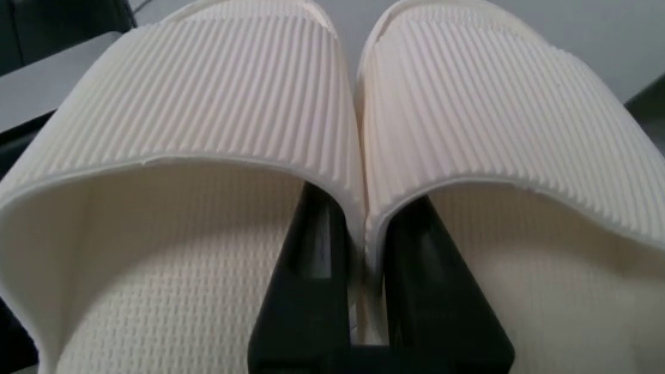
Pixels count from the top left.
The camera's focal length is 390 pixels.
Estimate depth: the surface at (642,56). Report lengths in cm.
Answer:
It's 42.0 centimeters away.
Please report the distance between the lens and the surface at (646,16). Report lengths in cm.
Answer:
I'd estimate 39.6 centimeters.
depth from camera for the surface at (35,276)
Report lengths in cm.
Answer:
Close to 11.6 centimeters.
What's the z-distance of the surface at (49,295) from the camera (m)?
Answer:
Roughly 0.120 meters from the viewpoint.
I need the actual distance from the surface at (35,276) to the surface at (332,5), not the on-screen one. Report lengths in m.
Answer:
approx 0.823 meters
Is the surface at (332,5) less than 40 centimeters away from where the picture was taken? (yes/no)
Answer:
no
